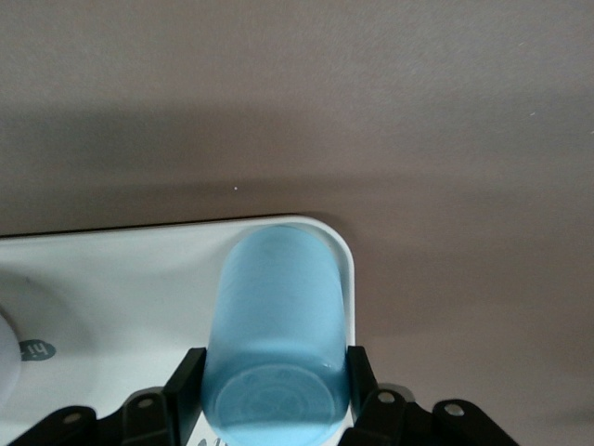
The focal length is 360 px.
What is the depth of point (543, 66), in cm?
18.6
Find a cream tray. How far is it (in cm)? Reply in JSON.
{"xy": [111, 279], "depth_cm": 21.2}
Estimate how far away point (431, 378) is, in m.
0.253
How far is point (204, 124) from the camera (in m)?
0.186
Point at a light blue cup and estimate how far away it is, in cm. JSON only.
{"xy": [277, 315], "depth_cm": 13.9}
